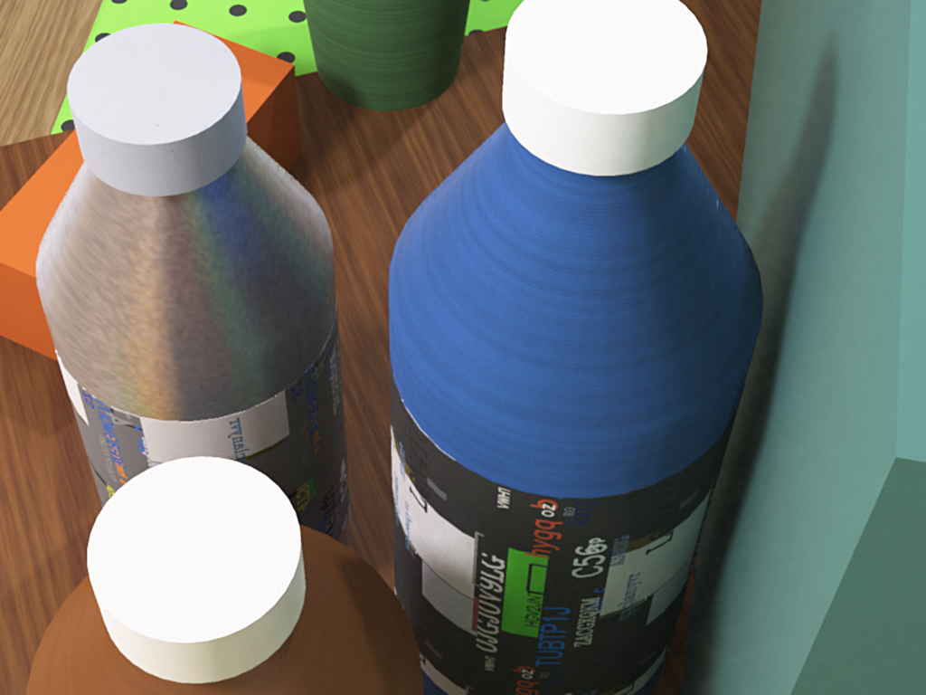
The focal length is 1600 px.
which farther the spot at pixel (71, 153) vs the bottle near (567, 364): The spot at pixel (71, 153)
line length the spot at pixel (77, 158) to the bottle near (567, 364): 8.4 in
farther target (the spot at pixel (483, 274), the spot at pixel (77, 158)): The spot at pixel (77, 158)
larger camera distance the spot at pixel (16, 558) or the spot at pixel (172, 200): The spot at pixel (16, 558)
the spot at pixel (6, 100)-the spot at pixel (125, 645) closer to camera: The spot at pixel (125, 645)
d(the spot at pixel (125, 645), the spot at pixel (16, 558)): 7.1 in
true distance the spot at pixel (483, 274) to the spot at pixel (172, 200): 2.4 in
